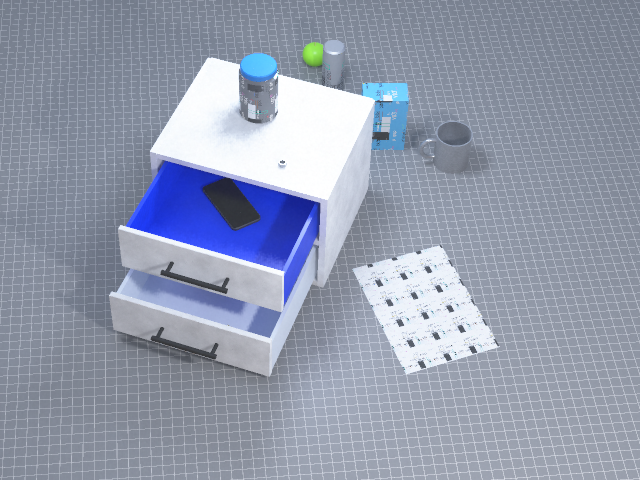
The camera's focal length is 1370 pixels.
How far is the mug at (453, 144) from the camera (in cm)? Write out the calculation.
Physical span ≈ 11.9 cm
Edges: (434, 165), (470, 128)
Span in the image = √((470 − 434)² + (165 − 128)²) = 52 px
Depth = focal length × physical span / span in the image = 1370 × 11.9 / 52 = 313.5 cm
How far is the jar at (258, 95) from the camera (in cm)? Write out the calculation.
Physical span ≈ 14.6 cm
Edges: (258, 53), (258, 123)
Span in the image = 123 − 53 = 70 px
Depth = focal length × physical span / span in the image = 1370 × 14.6 / 70 = 285.7 cm
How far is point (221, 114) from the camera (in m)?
2.870
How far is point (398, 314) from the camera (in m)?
2.873
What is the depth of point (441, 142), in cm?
310.0
